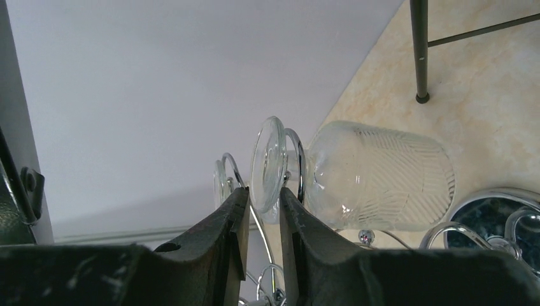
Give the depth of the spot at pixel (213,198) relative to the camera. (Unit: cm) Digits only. 83.1
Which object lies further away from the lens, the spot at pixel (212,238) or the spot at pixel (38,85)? spot at pixel (38,85)
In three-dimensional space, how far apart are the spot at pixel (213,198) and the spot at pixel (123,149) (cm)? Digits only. 31.7
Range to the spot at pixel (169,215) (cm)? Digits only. 83.6
